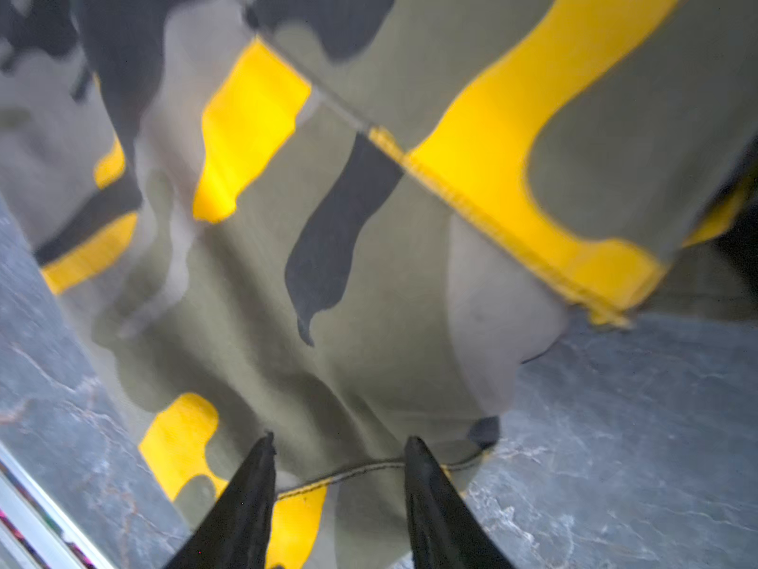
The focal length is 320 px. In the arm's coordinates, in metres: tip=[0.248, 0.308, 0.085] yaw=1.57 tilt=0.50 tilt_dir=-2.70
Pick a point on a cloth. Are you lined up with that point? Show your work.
Cloth: pixel (322, 198)
Going straight down, the gripper lands at: (365, 375)
Gap right in the image ~ -0.014 m
Gap up in the image ~ 0.080 m
Image right, in the arm's axes = (cos(yaw), sin(yaw)) = (cos(1.57), sin(1.57)) = (0.001, 1.000)
Image up, in the arm's axes = (-sin(yaw), cos(yaw)) = (-1.000, 0.001)
Move = gap right * image right + gap up * image up = -0.014 * (0.001, 1.000) + 0.080 * (-1.000, 0.001) = (-0.080, -0.014) m
Target = tip + move = (0.248, 0.308) + (-0.080, -0.014) = (0.168, 0.294) m
Length of the move = sqrt((-0.080)**2 + (-0.014)**2) = 0.081 m
Lined up (within 0.02 m)? 0.081 >= 0.02, so no
